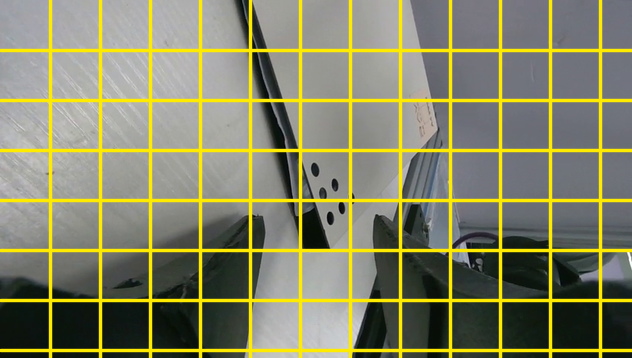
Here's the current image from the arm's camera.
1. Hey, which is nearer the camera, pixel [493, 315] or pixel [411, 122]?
pixel [493, 315]
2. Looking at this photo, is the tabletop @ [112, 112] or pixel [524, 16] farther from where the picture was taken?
pixel [524, 16]
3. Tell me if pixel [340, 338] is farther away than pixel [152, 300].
yep
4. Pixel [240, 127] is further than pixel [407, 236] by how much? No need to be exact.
5 cm
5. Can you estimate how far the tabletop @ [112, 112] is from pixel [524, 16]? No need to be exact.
49 cm
